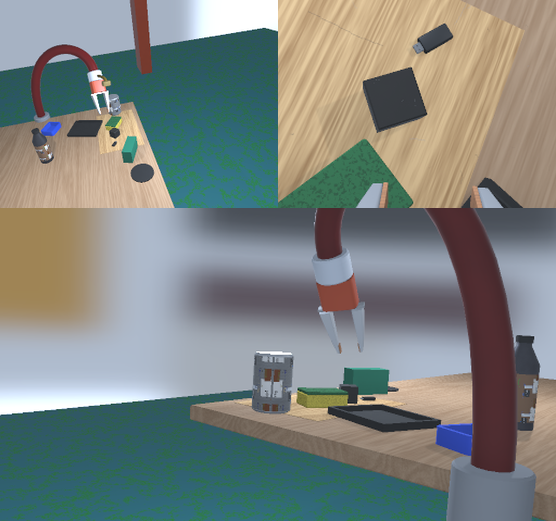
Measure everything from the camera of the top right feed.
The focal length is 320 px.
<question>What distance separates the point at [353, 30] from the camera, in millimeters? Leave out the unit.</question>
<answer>269</answer>
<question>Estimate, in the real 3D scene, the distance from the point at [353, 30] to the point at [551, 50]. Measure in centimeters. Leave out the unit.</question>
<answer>18.1</answer>
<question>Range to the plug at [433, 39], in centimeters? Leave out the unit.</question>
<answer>27.0</answer>
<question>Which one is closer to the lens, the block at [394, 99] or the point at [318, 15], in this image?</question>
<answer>block at [394, 99]</answer>
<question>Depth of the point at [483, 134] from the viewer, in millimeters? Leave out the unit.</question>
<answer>274</answer>
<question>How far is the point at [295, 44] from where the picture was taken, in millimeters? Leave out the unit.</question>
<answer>260</answer>
